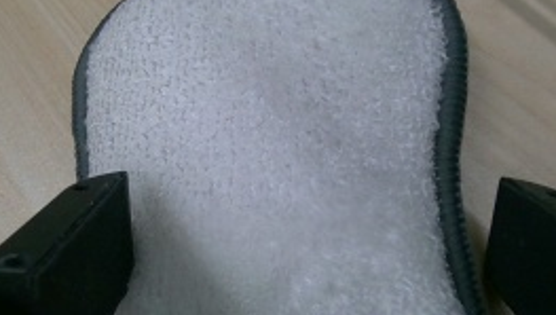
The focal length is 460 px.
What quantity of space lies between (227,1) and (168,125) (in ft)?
0.117

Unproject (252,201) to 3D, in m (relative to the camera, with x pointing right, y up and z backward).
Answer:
(-0.005, -0.009, -0.092)

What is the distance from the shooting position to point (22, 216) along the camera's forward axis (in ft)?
0.393

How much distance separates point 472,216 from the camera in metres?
0.095

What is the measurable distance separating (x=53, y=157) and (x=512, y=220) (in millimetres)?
112

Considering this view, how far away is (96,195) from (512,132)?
97 mm

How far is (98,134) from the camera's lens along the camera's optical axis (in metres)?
0.102

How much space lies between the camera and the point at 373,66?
98 mm

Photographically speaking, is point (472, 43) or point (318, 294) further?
point (472, 43)

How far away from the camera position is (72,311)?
0.223 ft

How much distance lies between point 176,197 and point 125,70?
0.116 feet

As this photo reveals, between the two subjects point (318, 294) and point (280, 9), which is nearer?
point (318, 294)

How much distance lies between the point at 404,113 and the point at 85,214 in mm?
63

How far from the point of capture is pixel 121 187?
0.086m

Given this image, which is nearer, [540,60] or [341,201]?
[341,201]

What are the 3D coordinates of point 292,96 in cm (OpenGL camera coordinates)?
(0.3, 1.3, -9.8)

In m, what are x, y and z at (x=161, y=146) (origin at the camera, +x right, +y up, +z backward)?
(-0.025, 0.002, -0.098)

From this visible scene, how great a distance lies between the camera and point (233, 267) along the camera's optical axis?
0.288 ft

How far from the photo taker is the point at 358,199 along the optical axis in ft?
0.292

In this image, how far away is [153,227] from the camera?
93 millimetres

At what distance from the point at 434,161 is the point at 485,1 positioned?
63 mm
